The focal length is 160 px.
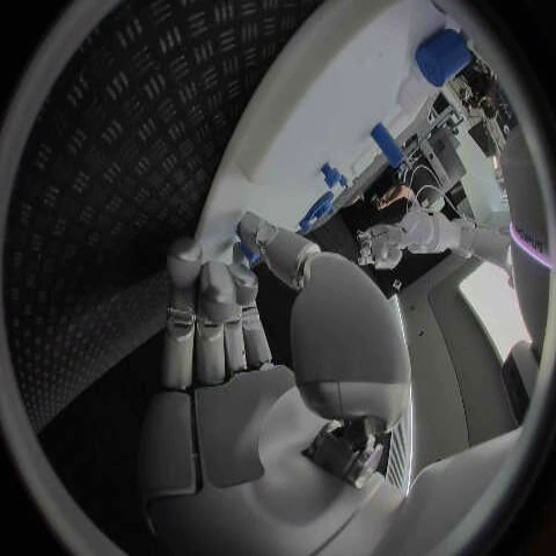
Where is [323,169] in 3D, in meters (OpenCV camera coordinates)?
(0.041, -0.071, 0.113)

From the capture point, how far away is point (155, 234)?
0.063 meters

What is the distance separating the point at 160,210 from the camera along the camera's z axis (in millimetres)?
55

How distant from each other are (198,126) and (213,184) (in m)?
0.025

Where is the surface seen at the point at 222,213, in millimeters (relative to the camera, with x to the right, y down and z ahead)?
(-30, -30, 87)

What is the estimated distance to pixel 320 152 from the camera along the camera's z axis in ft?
0.276

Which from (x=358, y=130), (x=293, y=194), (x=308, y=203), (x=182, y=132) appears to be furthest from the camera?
(x=308, y=203)

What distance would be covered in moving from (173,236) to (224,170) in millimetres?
41

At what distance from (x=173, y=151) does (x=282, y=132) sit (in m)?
0.040

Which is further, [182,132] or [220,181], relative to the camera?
[220,181]

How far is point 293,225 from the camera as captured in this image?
0.874ft

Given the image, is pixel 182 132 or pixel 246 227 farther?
pixel 246 227

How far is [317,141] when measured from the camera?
0.232 ft

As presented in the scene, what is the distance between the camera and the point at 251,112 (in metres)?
0.046

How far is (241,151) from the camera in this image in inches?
2.18

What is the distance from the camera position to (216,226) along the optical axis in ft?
0.303

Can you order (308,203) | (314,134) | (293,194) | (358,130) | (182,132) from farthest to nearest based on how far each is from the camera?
1. (308,203)
2. (293,194)
3. (358,130)
4. (314,134)
5. (182,132)

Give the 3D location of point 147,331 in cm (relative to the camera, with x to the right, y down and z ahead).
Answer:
(-13.3, 4.6, 13.0)

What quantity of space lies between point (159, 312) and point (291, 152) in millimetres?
151

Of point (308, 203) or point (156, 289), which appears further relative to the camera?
point (308, 203)

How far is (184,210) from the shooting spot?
68 mm

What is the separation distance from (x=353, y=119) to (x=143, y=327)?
0.215 m
